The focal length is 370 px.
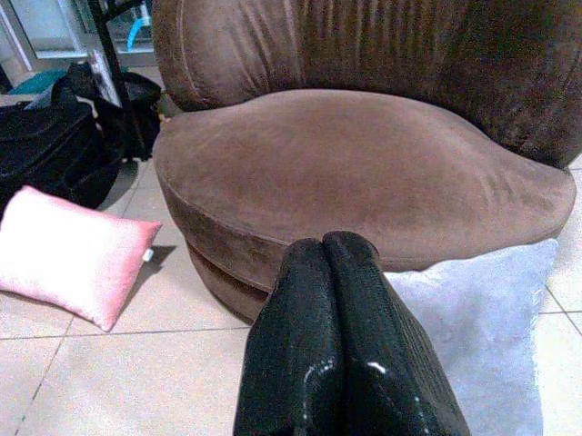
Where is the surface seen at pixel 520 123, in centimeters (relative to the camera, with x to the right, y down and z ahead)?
(39.0, -16.1, 63.0)

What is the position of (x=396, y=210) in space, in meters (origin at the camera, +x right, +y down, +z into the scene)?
(0.147, -0.011, 0.524)

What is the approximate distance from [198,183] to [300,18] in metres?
0.476

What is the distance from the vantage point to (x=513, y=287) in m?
0.452

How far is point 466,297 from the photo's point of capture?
1.452 feet

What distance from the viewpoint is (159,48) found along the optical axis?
0.737 meters

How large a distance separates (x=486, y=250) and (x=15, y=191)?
1.053m

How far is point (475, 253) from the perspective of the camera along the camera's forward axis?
1.653ft

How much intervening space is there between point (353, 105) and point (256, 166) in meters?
0.284

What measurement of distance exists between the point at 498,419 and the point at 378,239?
0.930ft

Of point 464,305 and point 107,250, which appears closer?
point 464,305

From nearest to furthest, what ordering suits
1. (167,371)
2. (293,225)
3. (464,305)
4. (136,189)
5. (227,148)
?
(464,305) < (293,225) < (227,148) < (167,371) < (136,189)

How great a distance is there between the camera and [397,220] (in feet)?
1.695

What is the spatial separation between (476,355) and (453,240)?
0.150 meters

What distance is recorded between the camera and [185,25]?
714mm

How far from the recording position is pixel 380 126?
668mm

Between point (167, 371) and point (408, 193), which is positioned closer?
point (408, 193)

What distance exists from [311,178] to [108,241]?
0.556m

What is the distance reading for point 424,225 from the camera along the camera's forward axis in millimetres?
513

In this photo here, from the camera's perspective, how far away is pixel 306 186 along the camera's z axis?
21.91 inches

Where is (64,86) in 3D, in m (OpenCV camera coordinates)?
(-0.764, -0.438, 1.226)

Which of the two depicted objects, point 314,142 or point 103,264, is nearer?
point 314,142

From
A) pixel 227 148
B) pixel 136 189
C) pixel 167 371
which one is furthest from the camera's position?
pixel 136 189
